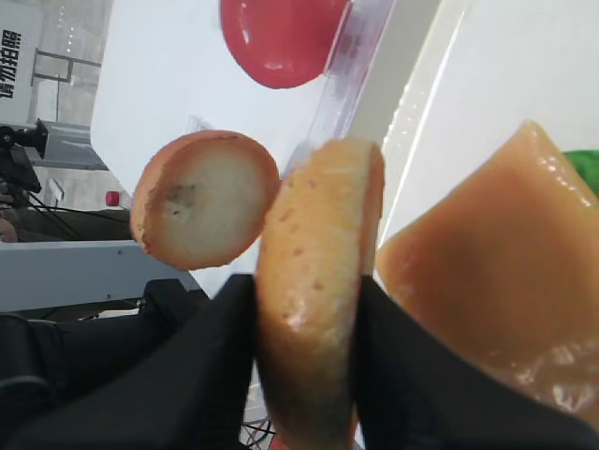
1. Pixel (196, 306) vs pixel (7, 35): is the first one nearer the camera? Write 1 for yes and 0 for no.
1
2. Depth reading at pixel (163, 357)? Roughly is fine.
8 centimetres
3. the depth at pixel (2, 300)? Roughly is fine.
85 centimetres
